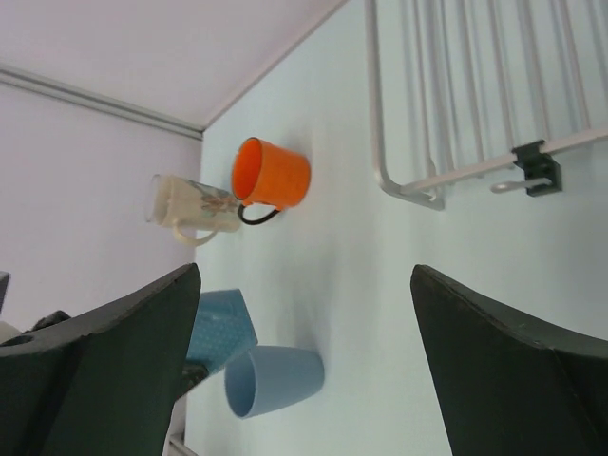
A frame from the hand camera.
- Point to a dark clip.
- x=534, y=168
